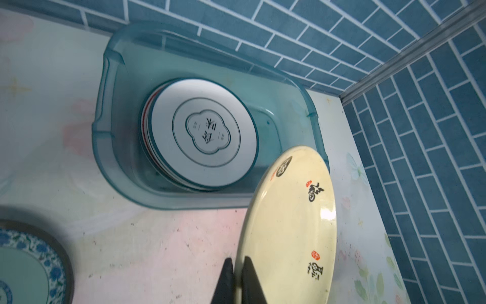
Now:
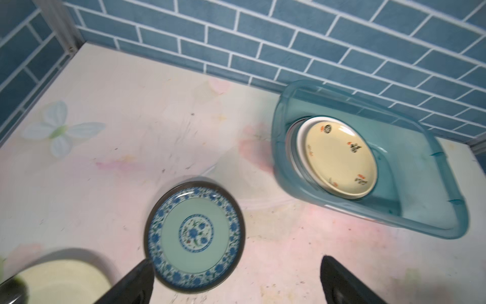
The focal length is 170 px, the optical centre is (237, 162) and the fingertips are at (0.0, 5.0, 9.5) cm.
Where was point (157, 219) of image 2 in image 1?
out of view
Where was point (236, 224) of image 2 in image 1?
[59, 268]
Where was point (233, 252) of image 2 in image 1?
out of view
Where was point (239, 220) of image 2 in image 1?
[61, 261]
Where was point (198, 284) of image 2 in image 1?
out of view
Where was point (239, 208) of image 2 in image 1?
[64, 240]
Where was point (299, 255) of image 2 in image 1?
[174, 266]
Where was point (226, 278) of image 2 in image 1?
out of view
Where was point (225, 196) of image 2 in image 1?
[29, 232]
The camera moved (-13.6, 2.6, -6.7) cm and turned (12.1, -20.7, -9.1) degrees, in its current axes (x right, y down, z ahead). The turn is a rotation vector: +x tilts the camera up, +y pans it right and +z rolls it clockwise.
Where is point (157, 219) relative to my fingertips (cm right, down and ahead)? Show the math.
Same point in image 1: out of view, so can't triangulate
Depth by eye ≈ 26.8 cm
Right of the camera ≈ -12.6 cm
Down from the camera ≈ 8.2 cm
Offset = (right, down, depth) − fingertips = (-12.6, 8.2, 26.8) − (0.0, 5.0, 9.5) = (-12.6, 3.2, 17.3) cm
Between the fingers? no
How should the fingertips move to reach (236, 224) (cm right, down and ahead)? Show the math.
Same point in image 1: (59, 268)
Lens distortion: small
Without the rotation = (59, 268) rotated by (-12.1, 20.7, 9.1) degrees = (129, 264)
Disparity in x = 129 − 236 = -107 px
Pixels from centre = 129 − 237 = -108 px
Depth = (focal length × move right − pixels from centre × move ahead) ÷ disparity = (170 × (-13.6) − (-108) × (-6.7)) ÷ (-107) = (-2312 − 723.6) ÷ (-107) = -3035.6 ÷ (-107) = 28.4 cm
Right of the camera ≈ -0.2 cm
Down from the camera ≈ 9.6 cm
Offset = (right, down, depth) − fingertips = (-0.2, 9.6, 28.4) − (0.0, 5.0, 9.5) = (-0.2, 4.6, 18.9) cm
Between the fingers? no
